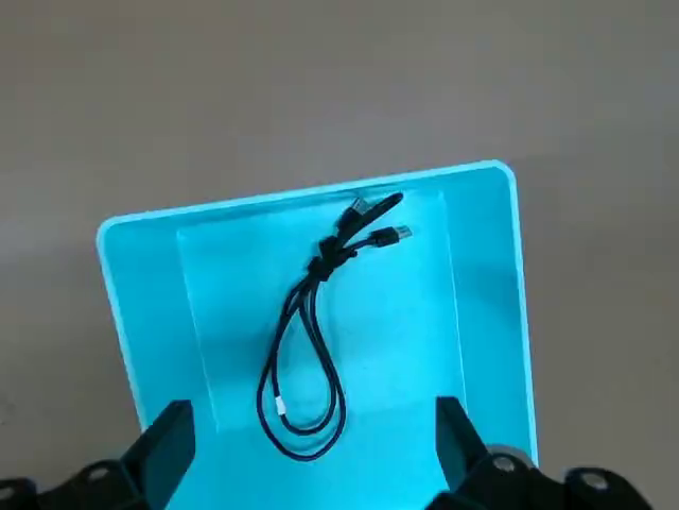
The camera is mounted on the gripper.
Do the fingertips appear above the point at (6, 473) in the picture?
yes

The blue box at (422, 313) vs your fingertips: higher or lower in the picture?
higher

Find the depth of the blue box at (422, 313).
~13.7 inches

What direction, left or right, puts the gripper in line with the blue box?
right

